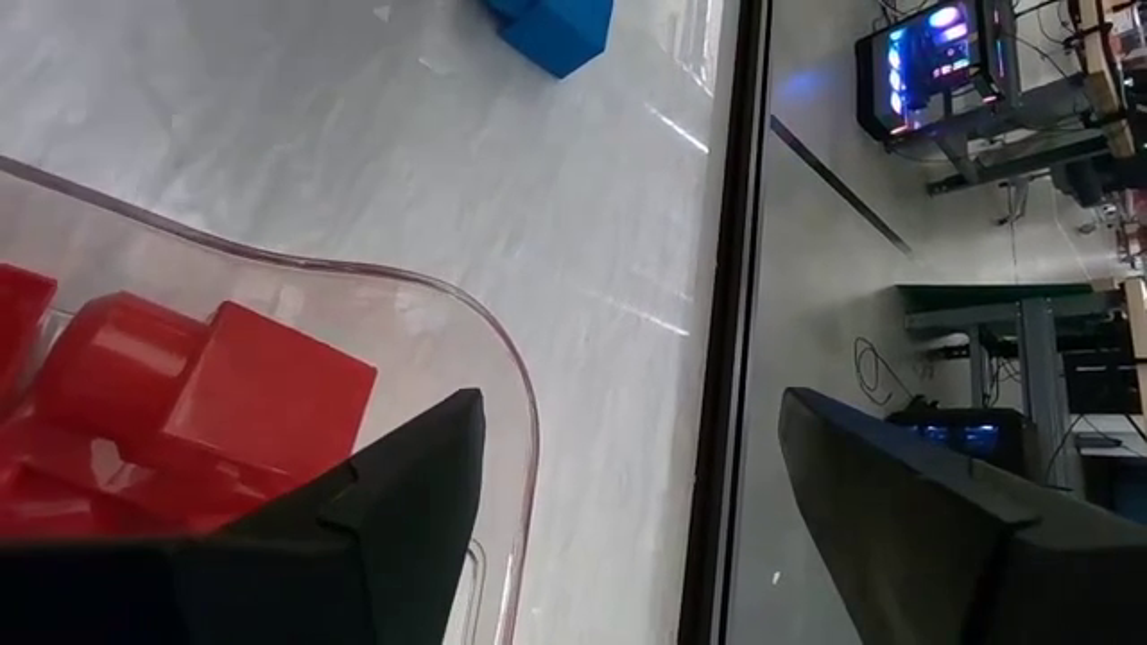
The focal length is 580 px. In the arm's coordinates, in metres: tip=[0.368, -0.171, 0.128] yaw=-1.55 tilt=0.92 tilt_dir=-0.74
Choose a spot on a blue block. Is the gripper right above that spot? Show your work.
Blue block: at (560, 33)
Spot straight below the gripper: (354, 445)
Offset right in the image ≈ 0.065 m
Offset up in the image ≈ 0.189 m
Image right, in the arm's axes = (cos(yaw), sin(yaw)) = (cos(-1.55), sin(-1.55)) = (0.021, -1.000)
Image up, in the arm's axes = (-sin(yaw), cos(yaw)) = (1.000, 0.021)
Move = offset right × image right + offset up × image up = 0.065 × (0.021, -1.000) + 0.189 × (1.000, 0.021) = (0.190, -0.061) m
Target = tip + move = (0.368, -0.171) + (0.190, -0.061) = (0.558, -0.232) m
Length of the move = √(0.190² + (-0.061)²) = 0.200 m
Lined up (within 0.02 m)? 0.200 ≥ 0.02, so no
